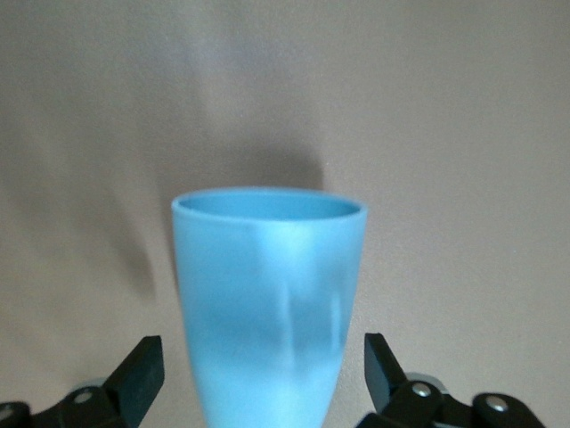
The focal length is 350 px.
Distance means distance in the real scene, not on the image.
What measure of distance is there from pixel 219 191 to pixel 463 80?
0.14 meters

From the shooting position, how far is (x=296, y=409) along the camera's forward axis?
0.15 meters

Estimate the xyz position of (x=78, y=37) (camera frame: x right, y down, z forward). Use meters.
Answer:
(-0.093, -0.079, 0.152)

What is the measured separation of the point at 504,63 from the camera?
17.6 cm

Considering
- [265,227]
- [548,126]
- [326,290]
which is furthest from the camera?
[548,126]

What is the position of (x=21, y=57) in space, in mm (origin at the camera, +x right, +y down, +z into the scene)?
(-117, -70, 151)

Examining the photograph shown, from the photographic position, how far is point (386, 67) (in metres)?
0.17

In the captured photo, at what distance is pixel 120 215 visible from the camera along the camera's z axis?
0.17 meters

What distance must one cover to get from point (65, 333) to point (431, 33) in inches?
9.46

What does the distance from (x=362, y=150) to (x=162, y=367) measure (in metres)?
0.14

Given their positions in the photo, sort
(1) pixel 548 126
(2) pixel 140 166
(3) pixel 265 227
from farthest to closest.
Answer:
(1) pixel 548 126 → (2) pixel 140 166 → (3) pixel 265 227

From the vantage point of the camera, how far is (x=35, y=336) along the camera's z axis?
6.92 inches

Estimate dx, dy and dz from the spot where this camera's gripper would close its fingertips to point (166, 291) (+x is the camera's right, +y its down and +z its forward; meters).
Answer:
(-0.052, -0.020, 0.016)

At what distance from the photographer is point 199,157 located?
0.553 ft

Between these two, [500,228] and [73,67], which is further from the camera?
[500,228]

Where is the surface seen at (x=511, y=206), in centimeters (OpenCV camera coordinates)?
(12.7, -0.5, 19.4)

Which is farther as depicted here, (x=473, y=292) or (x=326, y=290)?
(x=473, y=292)

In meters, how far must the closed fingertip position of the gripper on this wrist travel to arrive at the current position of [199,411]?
0.07

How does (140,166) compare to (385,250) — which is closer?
(140,166)

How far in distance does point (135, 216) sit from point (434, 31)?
0.17 m

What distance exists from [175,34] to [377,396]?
0.573 ft

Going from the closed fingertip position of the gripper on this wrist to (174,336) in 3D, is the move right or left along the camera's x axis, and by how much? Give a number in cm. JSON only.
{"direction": "left", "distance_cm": 5.0}

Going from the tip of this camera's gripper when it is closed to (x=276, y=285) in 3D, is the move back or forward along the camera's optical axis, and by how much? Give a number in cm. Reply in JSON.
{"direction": "back", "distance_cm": 3.6}

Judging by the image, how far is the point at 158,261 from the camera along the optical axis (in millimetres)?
176

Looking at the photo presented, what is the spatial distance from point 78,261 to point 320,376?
0.13 m

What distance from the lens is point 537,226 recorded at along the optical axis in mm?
199

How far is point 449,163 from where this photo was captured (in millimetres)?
184
